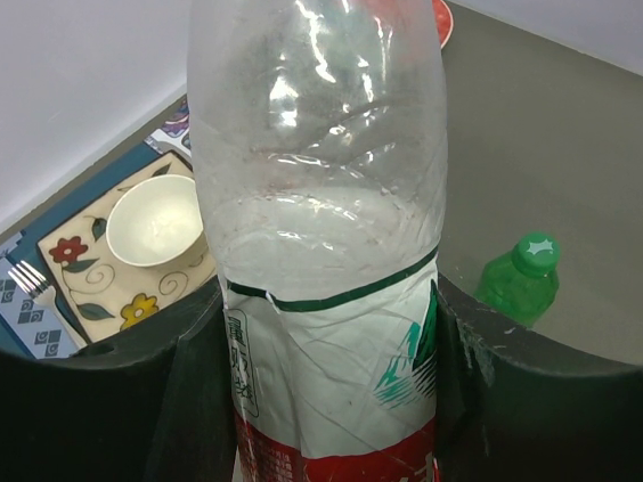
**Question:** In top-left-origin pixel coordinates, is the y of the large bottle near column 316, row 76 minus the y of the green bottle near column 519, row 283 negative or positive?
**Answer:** negative

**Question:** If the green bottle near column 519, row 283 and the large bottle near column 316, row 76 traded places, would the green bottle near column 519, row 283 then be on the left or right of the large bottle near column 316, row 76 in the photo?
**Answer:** left

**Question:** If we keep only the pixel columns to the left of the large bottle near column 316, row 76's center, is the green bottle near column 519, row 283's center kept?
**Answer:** no

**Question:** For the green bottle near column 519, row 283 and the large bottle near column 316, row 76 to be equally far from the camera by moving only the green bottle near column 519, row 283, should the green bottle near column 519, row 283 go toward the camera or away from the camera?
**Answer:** toward the camera

